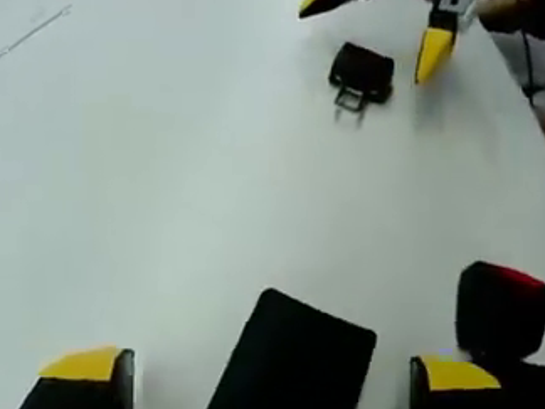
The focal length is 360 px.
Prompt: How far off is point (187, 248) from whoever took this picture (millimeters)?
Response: 178 mm

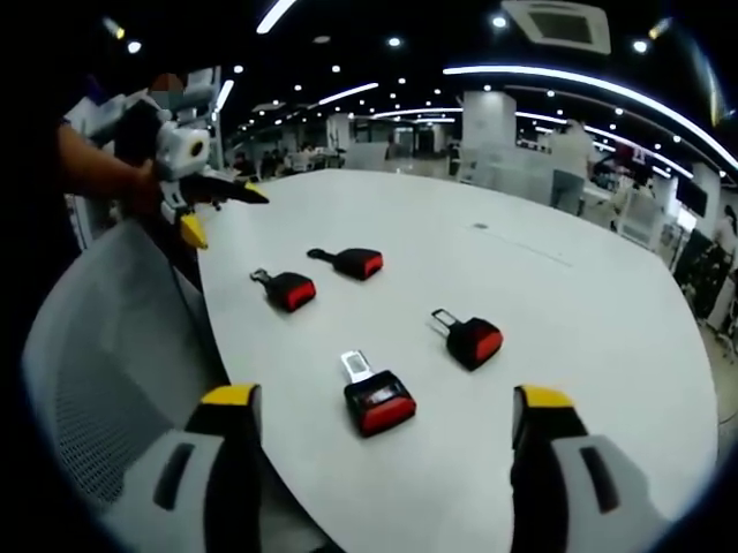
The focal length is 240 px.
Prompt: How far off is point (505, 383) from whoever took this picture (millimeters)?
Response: 202 mm

